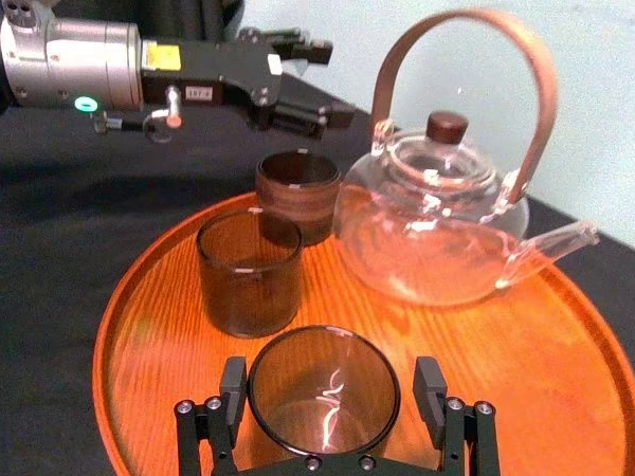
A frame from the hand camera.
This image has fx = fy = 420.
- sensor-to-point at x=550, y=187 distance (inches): 17.8
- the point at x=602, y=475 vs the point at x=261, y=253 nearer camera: point at x=602, y=475
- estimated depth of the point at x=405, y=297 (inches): 11.6
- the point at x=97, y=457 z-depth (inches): 8.1
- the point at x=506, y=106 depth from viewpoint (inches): 18.4
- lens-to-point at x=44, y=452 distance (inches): 8.1
